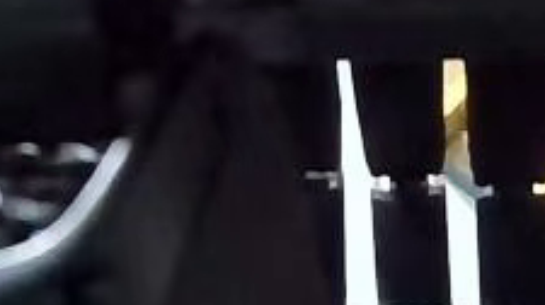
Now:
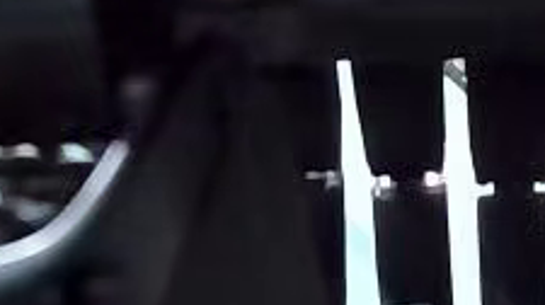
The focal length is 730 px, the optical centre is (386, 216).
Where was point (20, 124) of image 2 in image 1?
on the gripper
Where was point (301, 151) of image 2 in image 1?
on the gripper
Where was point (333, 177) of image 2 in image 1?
on the gripper
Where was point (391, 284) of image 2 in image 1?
on the gripper
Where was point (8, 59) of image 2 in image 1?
on the gripper
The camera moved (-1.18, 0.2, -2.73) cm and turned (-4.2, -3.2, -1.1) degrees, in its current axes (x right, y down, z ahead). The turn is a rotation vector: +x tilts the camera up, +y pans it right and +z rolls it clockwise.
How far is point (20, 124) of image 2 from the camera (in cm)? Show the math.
Match in image 1: it moves with the camera, so can't triangulate
Estimated depth ≈ 6.4 cm
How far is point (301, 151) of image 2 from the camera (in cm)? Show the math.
Match in image 1: it moves with the camera, so can't triangulate
Estimated depth ≈ 9.9 cm
